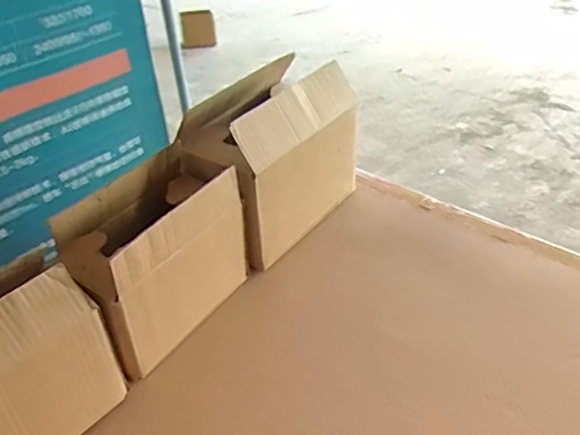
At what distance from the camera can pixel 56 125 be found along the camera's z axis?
2.967 ft

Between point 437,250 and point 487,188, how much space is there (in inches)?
55.55

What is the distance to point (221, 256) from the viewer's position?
686 mm

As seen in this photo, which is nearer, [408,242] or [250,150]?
[250,150]

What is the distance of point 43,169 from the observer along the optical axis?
919 mm

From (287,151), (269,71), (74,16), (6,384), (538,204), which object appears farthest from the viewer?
(538,204)

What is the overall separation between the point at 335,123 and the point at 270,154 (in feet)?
0.396

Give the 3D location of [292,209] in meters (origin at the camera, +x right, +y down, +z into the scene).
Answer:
(0.004, -0.011, 0.770)

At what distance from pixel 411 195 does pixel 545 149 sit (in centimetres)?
168.3

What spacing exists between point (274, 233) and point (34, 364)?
0.339m

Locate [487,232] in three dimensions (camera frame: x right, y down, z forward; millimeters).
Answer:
(281, 21, 806)

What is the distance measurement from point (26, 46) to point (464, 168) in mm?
1747

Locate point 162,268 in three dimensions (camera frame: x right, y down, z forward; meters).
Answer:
(-0.133, 0.054, 0.602)

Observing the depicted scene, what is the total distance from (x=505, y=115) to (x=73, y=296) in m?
2.392

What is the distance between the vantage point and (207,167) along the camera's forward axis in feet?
2.476

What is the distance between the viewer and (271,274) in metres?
0.759

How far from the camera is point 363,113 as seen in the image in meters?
2.602

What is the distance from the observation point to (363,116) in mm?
2617

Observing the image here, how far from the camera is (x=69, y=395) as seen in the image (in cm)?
55.7

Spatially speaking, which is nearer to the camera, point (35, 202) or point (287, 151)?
point (287, 151)

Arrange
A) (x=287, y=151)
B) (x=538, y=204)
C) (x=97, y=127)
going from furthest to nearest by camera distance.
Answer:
(x=538, y=204)
(x=97, y=127)
(x=287, y=151)

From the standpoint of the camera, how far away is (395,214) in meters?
0.853

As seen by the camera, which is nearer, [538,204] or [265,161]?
[265,161]
